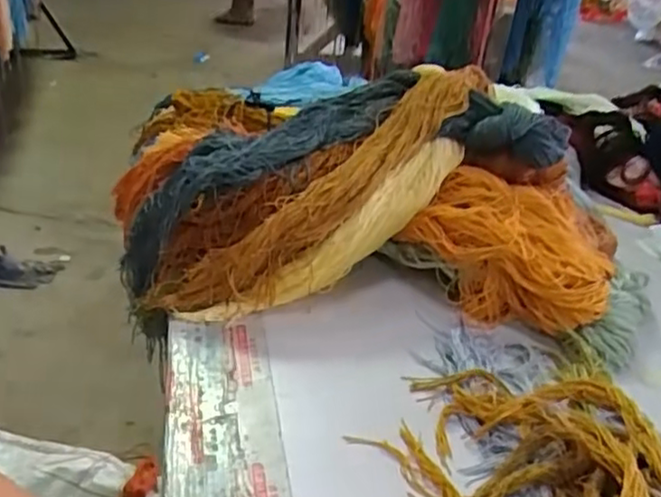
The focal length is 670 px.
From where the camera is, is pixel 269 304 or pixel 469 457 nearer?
pixel 469 457

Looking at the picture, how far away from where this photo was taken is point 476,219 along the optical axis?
24.39 inches

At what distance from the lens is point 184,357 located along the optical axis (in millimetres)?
545

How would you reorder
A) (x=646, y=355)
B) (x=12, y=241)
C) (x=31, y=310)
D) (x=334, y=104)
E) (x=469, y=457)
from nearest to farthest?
(x=469, y=457) < (x=646, y=355) < (x=334, y=104) < (x=31, y=310) < (x=12, y=241)

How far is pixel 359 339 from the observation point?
59.4 centimetres

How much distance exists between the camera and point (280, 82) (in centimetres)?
95.6

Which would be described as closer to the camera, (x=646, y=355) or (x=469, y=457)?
(x=469, y=457)

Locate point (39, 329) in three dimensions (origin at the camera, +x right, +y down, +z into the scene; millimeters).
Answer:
(-635, 178, 1453)

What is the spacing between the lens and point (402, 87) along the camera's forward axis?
2.228ft

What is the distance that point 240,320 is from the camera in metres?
0.608

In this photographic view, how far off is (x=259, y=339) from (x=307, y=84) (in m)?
0.474

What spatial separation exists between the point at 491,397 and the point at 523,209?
0.659 feet

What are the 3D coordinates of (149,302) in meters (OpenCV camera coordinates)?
(-0.159, 0.048, 0.588)

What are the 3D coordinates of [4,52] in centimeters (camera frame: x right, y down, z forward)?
(-88.0, -53.0, 180.3)

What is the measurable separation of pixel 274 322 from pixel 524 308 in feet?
0.756

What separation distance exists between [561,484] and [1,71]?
6.179 feet

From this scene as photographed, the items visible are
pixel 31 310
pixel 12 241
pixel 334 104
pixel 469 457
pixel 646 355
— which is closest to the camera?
pixel 469 457

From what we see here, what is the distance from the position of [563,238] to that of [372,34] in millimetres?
1314

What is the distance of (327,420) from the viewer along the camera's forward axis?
1.649 ft

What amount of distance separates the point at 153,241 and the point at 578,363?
39.0 cm

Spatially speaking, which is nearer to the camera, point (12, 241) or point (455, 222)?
point (455, 222)

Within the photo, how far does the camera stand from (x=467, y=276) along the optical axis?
24.89 inches

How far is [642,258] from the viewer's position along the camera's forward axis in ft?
2.505
